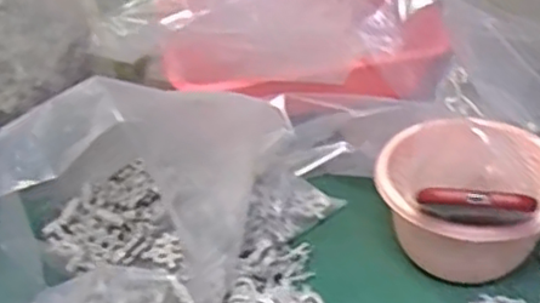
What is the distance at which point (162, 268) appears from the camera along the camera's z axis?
0.62 m

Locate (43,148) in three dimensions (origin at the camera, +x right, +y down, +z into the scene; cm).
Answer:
(-14.9, -0.2, 50.0)

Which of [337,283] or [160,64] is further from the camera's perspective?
[160,64]

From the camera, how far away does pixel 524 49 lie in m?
0.63

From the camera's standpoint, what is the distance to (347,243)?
2.235ft

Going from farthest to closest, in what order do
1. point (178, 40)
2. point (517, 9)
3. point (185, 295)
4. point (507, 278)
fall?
point (517, 9), point (178, 40), point (507, 278), point (185, 295)

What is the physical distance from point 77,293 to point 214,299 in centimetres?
11.6

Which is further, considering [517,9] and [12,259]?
[517,9]

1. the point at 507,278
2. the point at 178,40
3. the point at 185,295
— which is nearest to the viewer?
the point at 185,295

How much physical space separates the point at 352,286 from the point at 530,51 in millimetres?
242

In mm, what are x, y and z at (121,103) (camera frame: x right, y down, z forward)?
(-110, -35, 565)

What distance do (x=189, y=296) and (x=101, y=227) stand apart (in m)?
0.12

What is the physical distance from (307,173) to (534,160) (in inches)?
8.38

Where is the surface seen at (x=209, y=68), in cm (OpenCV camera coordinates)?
(-6.3, -8.6, 79.7)

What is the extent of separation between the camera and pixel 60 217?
0.66 m

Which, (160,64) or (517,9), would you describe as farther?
(517,9)

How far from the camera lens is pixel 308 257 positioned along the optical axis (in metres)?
0.66

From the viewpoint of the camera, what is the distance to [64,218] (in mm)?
656

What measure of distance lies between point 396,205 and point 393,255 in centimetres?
7.6

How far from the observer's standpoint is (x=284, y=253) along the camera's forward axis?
2.157 feet

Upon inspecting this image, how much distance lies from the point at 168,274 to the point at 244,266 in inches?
2.66

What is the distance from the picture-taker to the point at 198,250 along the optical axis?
616 millimetres

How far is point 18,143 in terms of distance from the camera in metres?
0.50
